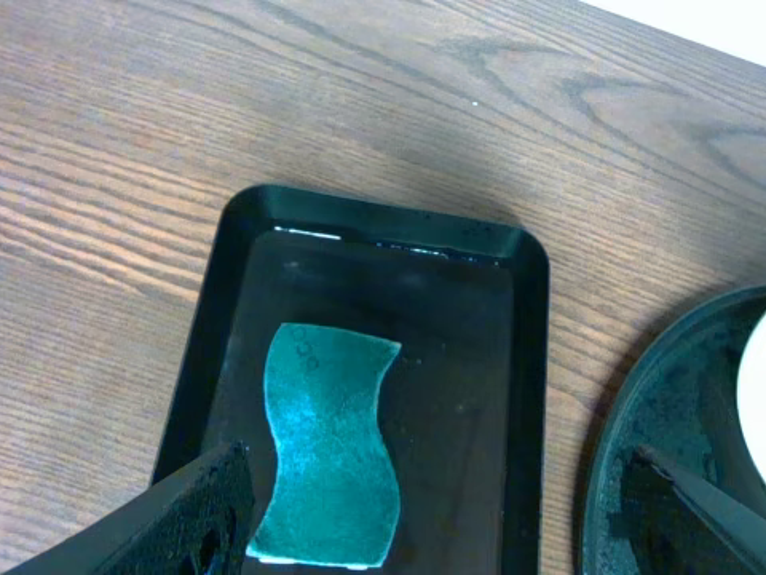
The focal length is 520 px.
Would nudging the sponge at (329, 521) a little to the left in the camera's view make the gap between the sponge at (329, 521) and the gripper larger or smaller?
larger
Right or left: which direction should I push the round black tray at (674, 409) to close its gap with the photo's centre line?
left
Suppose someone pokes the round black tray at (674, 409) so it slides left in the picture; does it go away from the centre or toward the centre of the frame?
toward the centre
